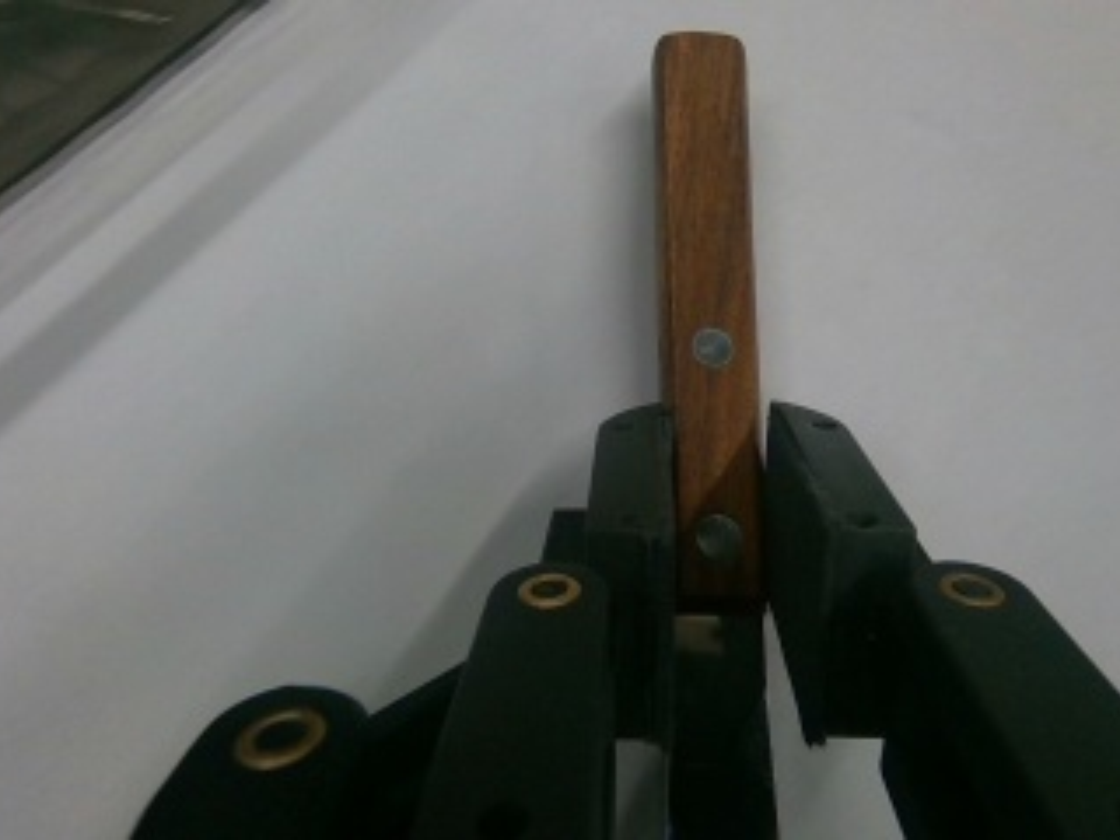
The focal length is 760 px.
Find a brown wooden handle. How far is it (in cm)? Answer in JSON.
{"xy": [705, 281], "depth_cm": 9.6}
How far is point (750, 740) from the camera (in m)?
0.080
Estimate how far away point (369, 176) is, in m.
0.134
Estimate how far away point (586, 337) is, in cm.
12.3
